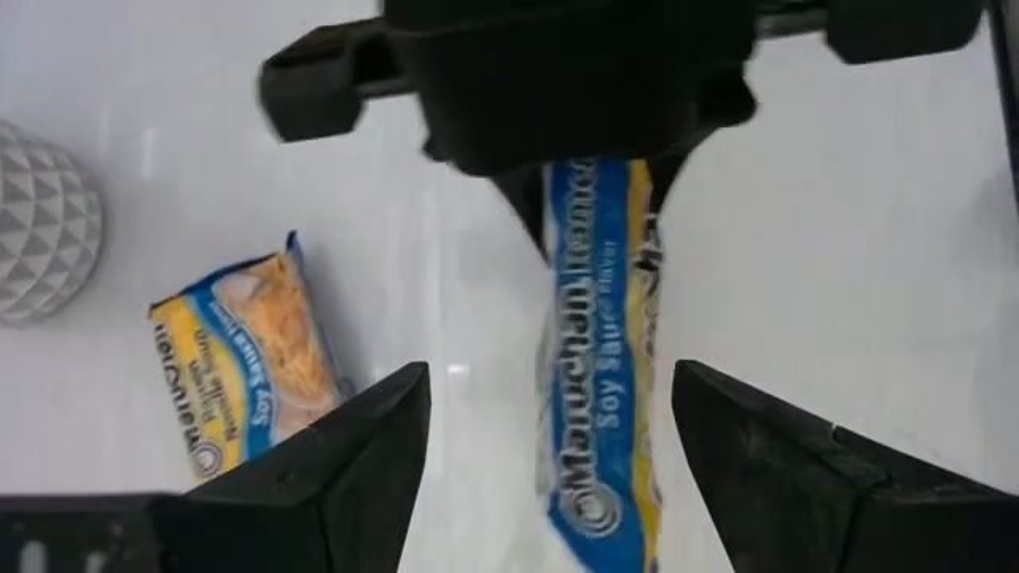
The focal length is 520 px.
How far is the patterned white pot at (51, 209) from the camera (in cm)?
32.6
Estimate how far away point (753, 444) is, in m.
0.078
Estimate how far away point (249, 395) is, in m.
0.297
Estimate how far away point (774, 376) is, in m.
0.311
